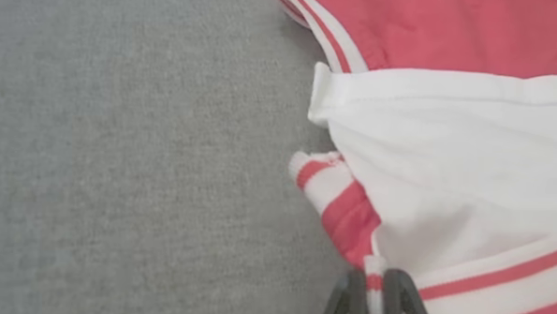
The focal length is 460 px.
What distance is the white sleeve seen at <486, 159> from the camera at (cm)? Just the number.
15.7
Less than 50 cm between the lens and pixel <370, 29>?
yep
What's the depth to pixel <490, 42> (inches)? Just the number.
9.1
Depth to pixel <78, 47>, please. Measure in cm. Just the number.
21.0
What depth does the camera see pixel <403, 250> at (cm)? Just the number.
11.5
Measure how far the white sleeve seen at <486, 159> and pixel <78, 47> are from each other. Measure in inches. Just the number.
6.6
